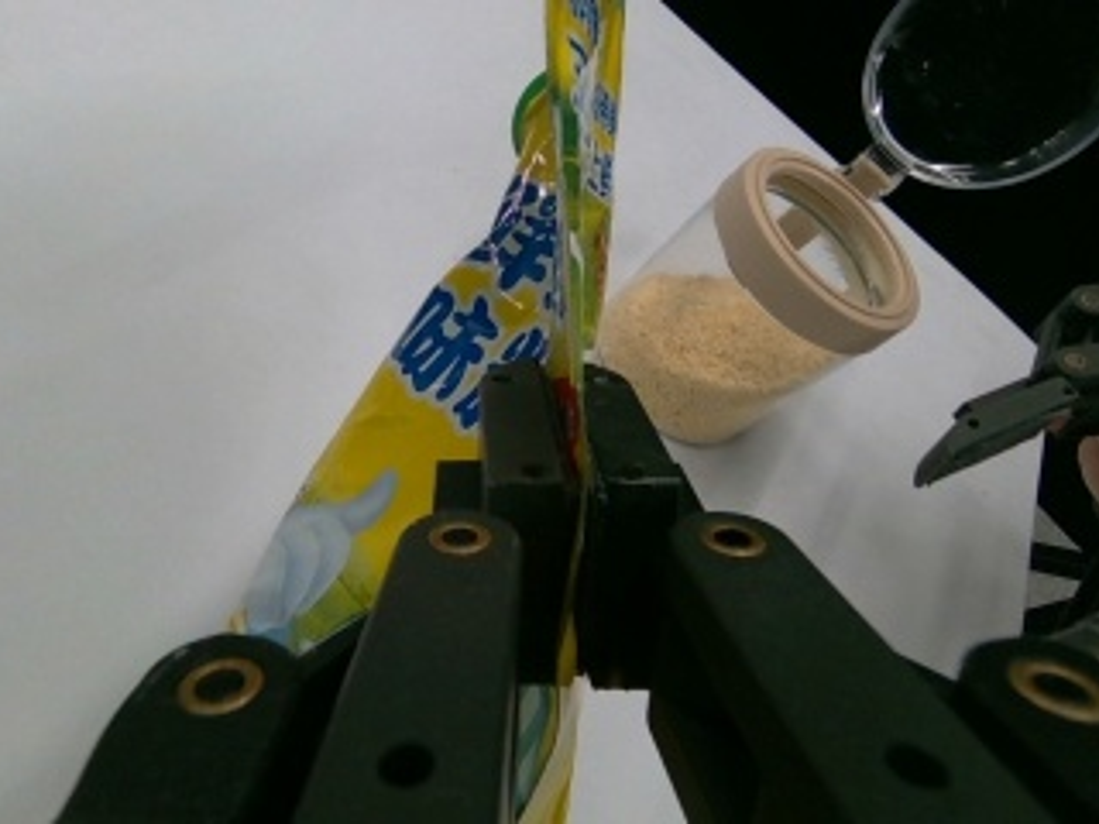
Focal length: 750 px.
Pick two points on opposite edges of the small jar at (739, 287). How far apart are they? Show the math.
Actual size ≈ 7.1 cm
Endpoints: (687, 224), (814, 377)
Apparent size = sqrt((814 - 687)^2 + (377 - 224)^2) = 199 px
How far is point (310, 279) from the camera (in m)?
0.266
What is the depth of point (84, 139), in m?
0.252
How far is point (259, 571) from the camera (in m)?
0.207
